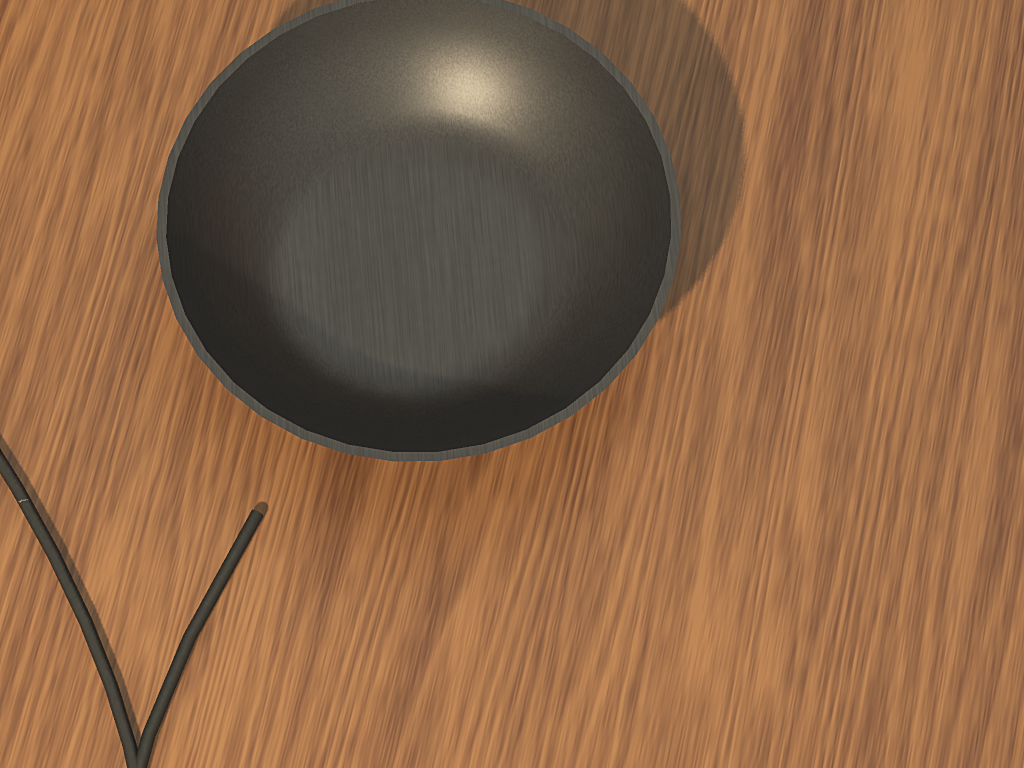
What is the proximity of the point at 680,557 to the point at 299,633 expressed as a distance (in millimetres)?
119

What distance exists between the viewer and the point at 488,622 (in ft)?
2.827

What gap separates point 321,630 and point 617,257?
0.490ft

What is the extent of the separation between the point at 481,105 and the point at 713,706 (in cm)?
21.0

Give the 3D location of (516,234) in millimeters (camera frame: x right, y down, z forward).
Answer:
(1, -48, 906)

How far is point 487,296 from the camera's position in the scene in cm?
89.8

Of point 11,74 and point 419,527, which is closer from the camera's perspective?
point 419,527

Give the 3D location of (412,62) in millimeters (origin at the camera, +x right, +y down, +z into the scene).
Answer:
(-32, -104, 913)

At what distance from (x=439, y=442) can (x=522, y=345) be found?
0.174 feet

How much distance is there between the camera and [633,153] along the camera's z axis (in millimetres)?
889

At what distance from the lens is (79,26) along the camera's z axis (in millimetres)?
940

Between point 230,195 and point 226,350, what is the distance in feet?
0.191

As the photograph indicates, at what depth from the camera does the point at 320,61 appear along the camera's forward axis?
35.67 inches

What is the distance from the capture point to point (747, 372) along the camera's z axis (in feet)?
2.928

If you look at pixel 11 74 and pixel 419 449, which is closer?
pixel 419 449

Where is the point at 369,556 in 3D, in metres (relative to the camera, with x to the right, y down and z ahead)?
(-0.044, 0.053, 0.870)

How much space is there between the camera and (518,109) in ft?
2.992

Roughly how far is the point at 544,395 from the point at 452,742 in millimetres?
110

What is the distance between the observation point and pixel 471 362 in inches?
35.02

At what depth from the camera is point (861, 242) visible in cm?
90.9
